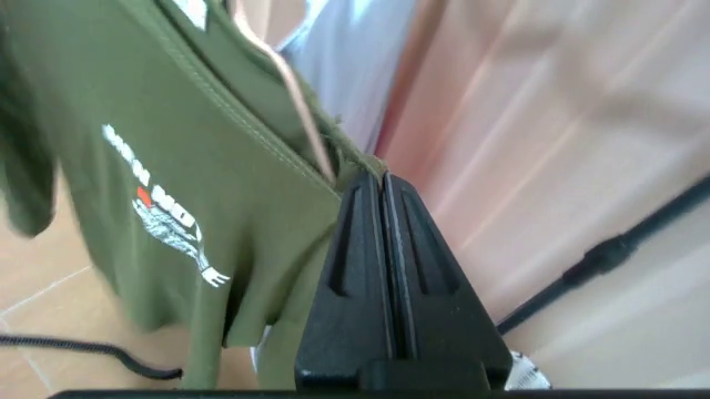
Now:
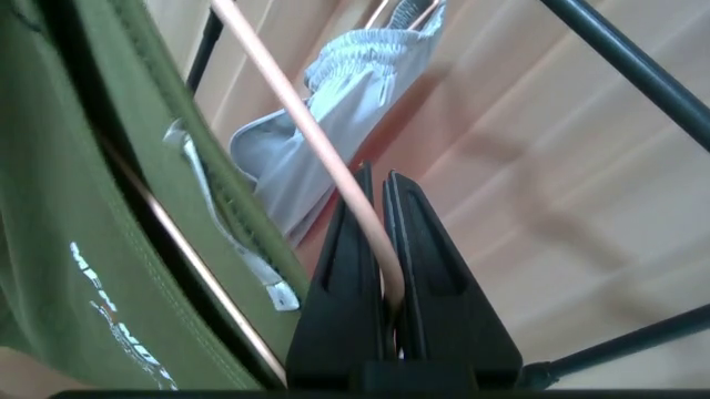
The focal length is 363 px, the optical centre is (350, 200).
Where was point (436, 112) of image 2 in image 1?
[459, 21]
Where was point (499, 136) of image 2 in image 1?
[531, 25]
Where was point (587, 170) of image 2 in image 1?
[641, 29]
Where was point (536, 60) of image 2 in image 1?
out of view
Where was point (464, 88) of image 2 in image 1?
out of view
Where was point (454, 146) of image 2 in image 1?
[485, 52]
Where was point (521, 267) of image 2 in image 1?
[588, 164]
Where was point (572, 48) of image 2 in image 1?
out of view
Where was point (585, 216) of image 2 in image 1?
[650, 84]
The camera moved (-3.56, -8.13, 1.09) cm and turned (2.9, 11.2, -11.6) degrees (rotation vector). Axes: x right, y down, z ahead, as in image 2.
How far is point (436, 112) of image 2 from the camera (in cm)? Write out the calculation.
Match in image 1: (459, 21)
Lens distortion: small
Without the rotation = (459, 21) rotated by (-2.9, -11.2, 11.6) degrees = (413, 67)
Parallax in y = 67 - 112 = -45 px
Pixels from centre = 67 - 200 = -133 px
Depth = (focal length * move down - pixels from centre * move ahead) / parallax = (363 * (-8.13) - (-133) * 1.09) / (-45) = (-2951.19 - (-144.97)) / (-45) = -2806.22 / (-45) = 62.4 cm
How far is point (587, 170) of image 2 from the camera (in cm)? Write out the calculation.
Match in image 1: (641, 29)
Lens distortion: small
Without the rotation = (641, 29) rotated by (-2.9, -11.2, 11.6) degrees = (557, 117)
Parallax in y = 117 - 170 = -53 px
Pixels from centre = 117 - 200 = -83 px
Depth = (focal length * move down - pixels from centre * move ahead) / parallax = (363 * (-8.13) - (-83) * 1.09) / (-53) = (-2951.19 - (-90.47)) / (-53) = -2860.72 / (-53) = 54.0 cm
